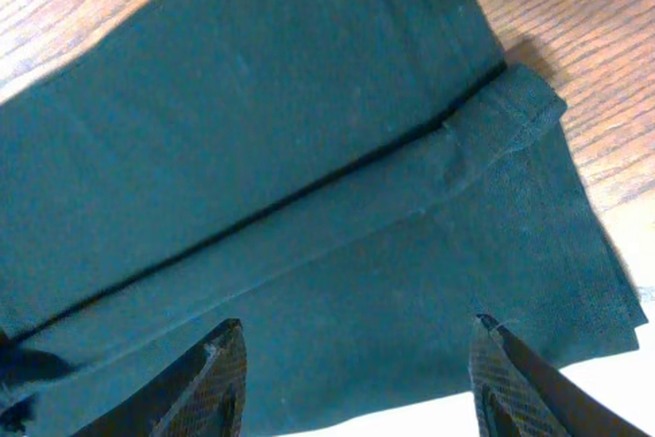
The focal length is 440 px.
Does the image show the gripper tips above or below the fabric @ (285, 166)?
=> below
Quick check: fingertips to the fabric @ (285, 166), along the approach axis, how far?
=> about 16 centimeters
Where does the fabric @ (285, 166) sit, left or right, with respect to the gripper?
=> left
